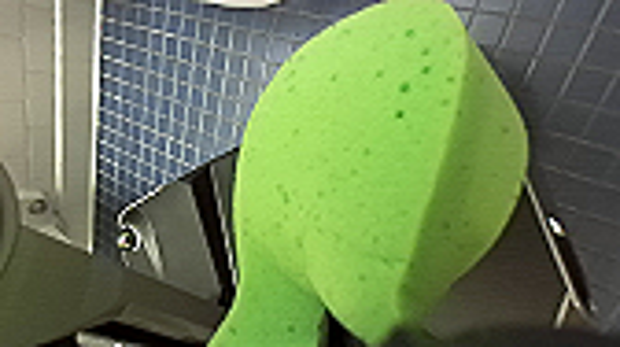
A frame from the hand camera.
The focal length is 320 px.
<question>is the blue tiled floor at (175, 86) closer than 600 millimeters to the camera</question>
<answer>nope</answer>
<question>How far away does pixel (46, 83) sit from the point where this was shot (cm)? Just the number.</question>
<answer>86.4</answer>
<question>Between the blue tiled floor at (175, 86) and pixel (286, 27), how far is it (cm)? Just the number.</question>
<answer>34.8</answer>
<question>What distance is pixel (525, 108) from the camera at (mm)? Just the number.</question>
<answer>510</answer>
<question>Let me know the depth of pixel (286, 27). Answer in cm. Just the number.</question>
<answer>66.7</answer>
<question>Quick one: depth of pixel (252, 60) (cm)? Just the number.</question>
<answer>71.8</answer>
